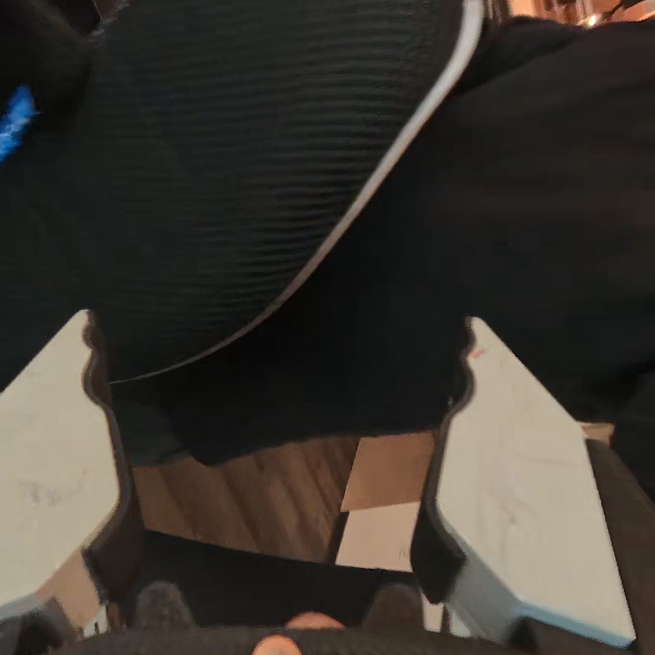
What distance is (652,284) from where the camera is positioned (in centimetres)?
33.6

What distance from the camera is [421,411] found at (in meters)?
0.448

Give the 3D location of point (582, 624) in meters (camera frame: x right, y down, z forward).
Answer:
(0.032, 0.038, 0.059)

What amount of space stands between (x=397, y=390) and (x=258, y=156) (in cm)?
32.2

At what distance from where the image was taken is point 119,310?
0.173 metres

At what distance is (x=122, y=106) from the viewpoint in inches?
6.67

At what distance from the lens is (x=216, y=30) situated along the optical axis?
160 millimetres

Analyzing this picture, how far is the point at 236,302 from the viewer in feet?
0.574

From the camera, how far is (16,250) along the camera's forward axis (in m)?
0.176

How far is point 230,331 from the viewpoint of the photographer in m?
0.199

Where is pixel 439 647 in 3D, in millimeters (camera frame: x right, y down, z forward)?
(12, 37, 51)

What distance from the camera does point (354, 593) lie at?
31.5 cm

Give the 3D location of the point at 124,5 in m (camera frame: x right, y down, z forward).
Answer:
(-0.079, -0.122, 0.173)

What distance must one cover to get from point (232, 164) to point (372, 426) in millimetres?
363
